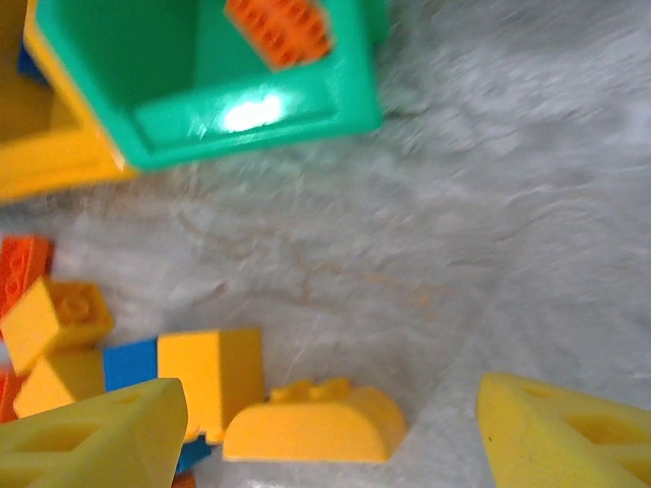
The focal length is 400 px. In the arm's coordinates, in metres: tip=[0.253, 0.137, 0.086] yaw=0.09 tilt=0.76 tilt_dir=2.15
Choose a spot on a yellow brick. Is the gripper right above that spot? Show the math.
Yellow brick: pixel (315, 423)
Going straight down, the gripper lands at: (403, 366)
Gap right in the picture ≈ -0.024 m
Gap up in the picture ≈ -0.016 m
Picture right, in the arm's axes = (cos(yaw), sin(yaw)) = (cos(0.09), sin(0.09)) = (0.996, 0.090)
Picture up, in the arm's axes = (-sin(yaw), cos(yaw)) = (-0.090, 0.996)
Move = gap right · picture right + gap up · picture up = -0.024 · (0.996, 0.090) + (-0.016) · (-0.090, 0.996) = (-0.022, -0.018) m
Target = tip + move = (0.253, 0.137) + (-0.022, -0.018) = (0.231, 0.119) m
Distance to move = √((-0.022)² + (-0.018)²) = 0.028 m
Lined up (within 0.02 m)? 0.028 ≥ 0.02, so no
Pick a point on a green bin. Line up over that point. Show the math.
Green bin: pixel (254, 112)
Going straight down, the gripper lands at: (403, 366)
Gap right in the picture ≈ -0.043 m
Gap up in the picture ≈ 0.099 m
Picture right, in the arm's axes = (cos(yaw), sin(yaw)) = (cos(0.09), sin(0.09)) = (0.996, 0.090)
Picture up, in the arm's axes = (-sin(yaw), cos(yaw)) = (-0.090, 0.996)
Move = gap right · picture right + gap up · picture up = -0.043 · (0.996, 0.090) + 0.099 · (-0.090, 0.996) = (-0.052, 0.095) m
Target = tip + move = (0.253, 0.137) + (-0.052, 0.095) = (0.201, 0.232) m
Distance to move = √((-0.052)² + 0.095²) = 0.108 m
Lined up to begin with (within 0.02 m)? 0.108 ≥ 0.02, so no
